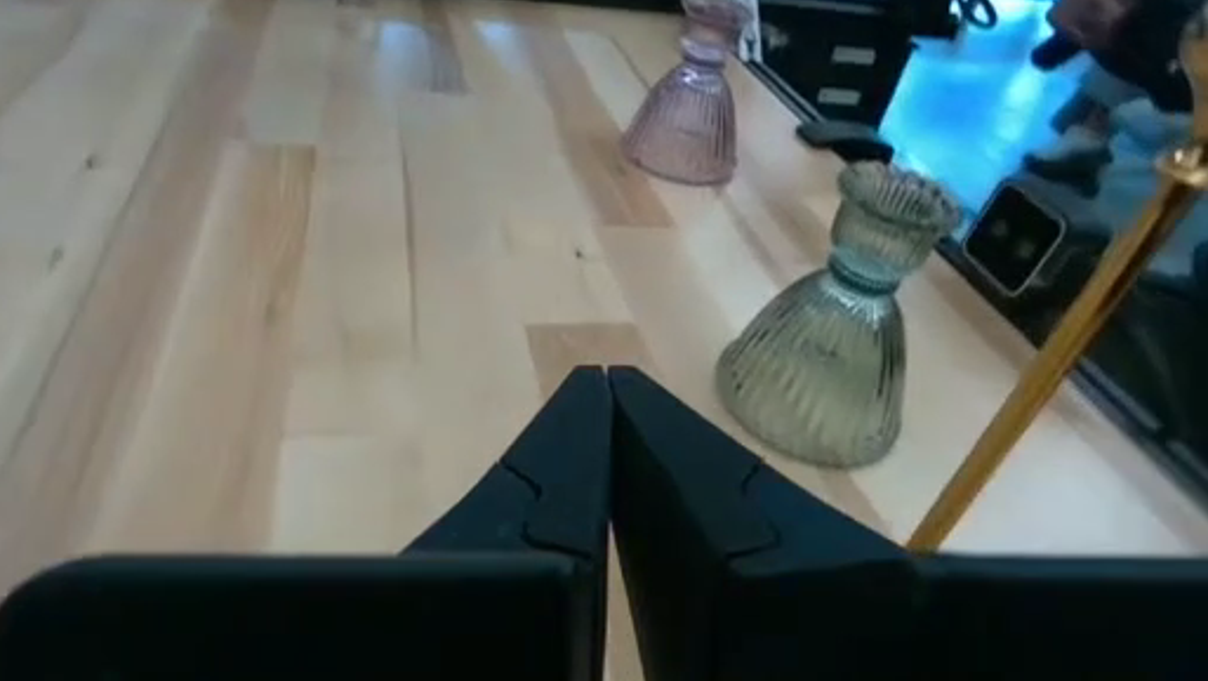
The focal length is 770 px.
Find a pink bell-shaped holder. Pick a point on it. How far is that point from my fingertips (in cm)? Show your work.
Where the fingertips would meet: at (610, 407), depth ≈ 11.0 cm
Pink bell-shaped holder: at (679, 144), depth ≈ 43.1 cm
Forward = object depth - fingertip depth = 43.1 - 11.0 = 32.1 cm
Right of the fingertips ≈ 6.9 cm
Down from the fingertips ≈ -9.2 cm
Total distance = √(forward² + right² + down²) = √(32.1² + 6.9² + (-9.2)²) = 34.1 cm
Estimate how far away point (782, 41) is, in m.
0.740
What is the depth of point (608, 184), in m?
0.423
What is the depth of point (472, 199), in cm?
39.1
